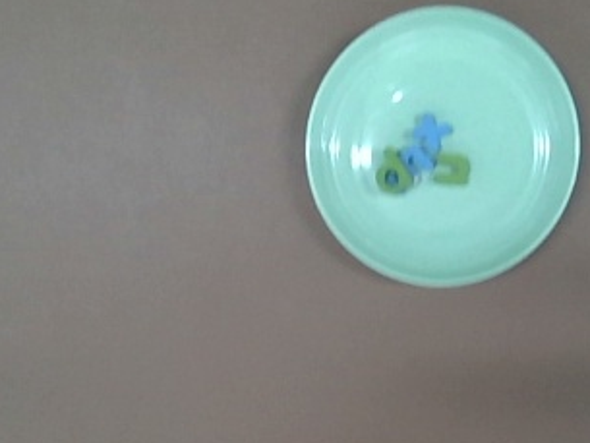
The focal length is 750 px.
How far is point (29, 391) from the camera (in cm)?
61.0
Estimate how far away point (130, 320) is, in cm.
59.9
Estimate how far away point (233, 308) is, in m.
0.596
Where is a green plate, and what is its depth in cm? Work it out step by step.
Pixel: (443, 126)
Edge pixels: (442, 6), (442, 285)
Size in pixels = 285 - 6 = 279 px
Real size ≈ 20.1 cm
Distance = focal length × real size / size in pixels = 750 × 20.1 / 279 = 54.0 cm
